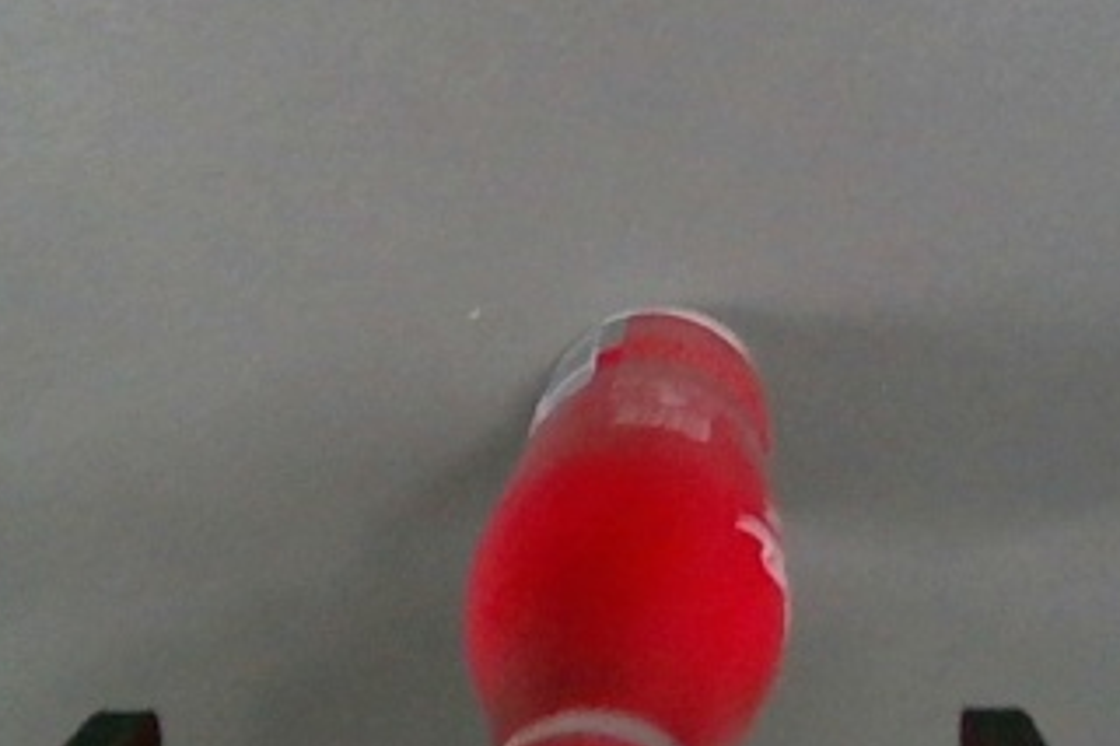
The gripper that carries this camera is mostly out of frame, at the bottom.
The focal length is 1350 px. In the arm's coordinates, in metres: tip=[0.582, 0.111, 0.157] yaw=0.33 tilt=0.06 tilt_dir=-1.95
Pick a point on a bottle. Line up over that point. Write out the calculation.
Bottle: pixel (628, 586)
Where the gripper would land: (547, 735)
Gap right in the picture: about 0.008 m
Gap up in the picture: about 0.005 m
Picture right, in the arm's axes = (cos(yaw), sin(yaw)) = (cos(0.33), sin(0.33)) = (0.946, 0.324)
Picture up, in the arm's axes = (-sin(yaw), cos(yaw)) = (-0.324, 0.946)
Move = gap right * picture right + gap up * picture up = 0.008 * (0.946, 0.324) + 0.005 * (-0.324, 0.946) = (0.006, 0.007) m
Goal = tip + move = (0.582, 0.111) + (0.006, 0.007) = (0.588, 0.118) m
Distance to move = sqrt(0.006^2 + 0.007^2) = 0.009 m
Lined up to begin with (within 0.02 m)? 0.009 < 0.02, so yes
